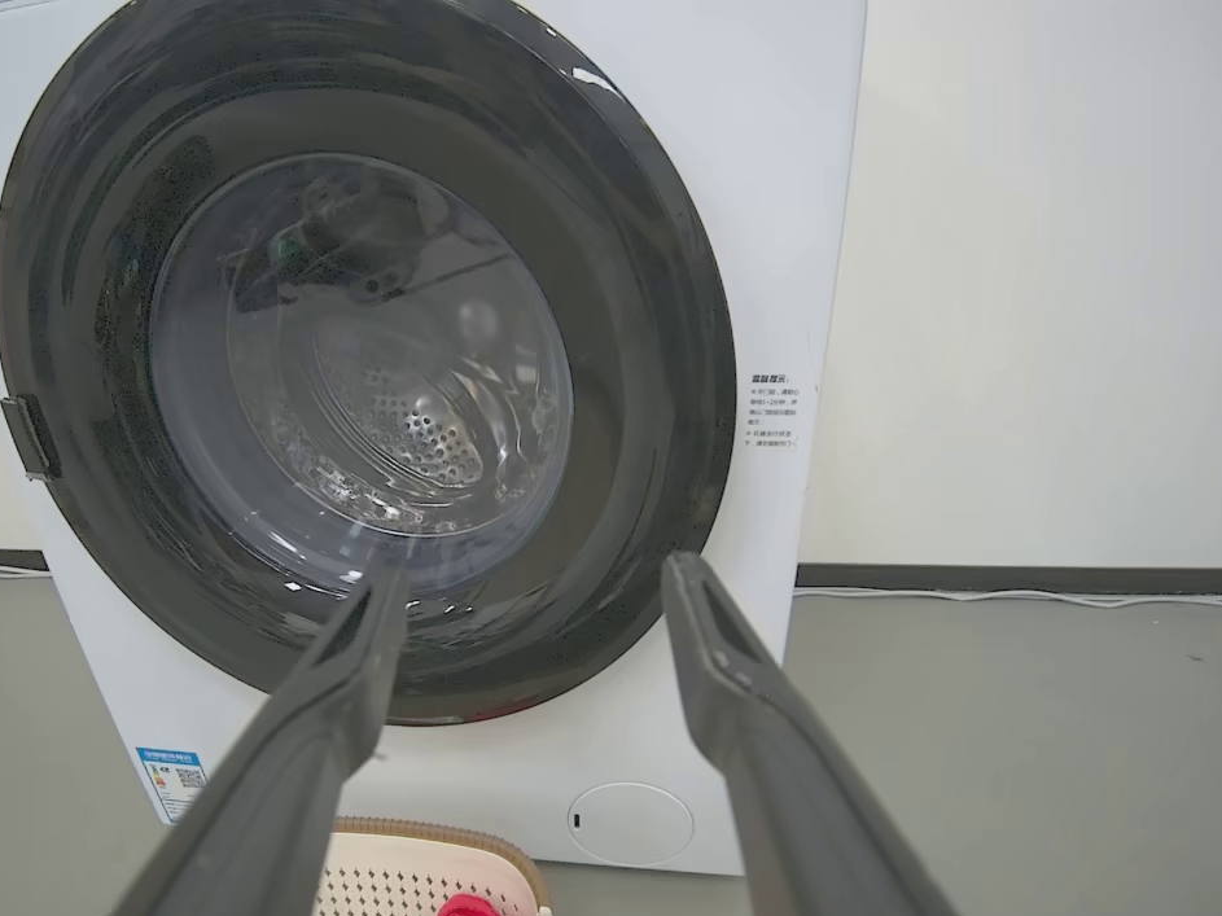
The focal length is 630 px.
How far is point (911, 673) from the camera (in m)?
0.775
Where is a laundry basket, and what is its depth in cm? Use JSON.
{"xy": [402, 866], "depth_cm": 49.8}
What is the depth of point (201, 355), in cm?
43.8
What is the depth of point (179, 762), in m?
0.590
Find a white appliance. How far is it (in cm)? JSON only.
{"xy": [522, 127], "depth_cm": 30.6}
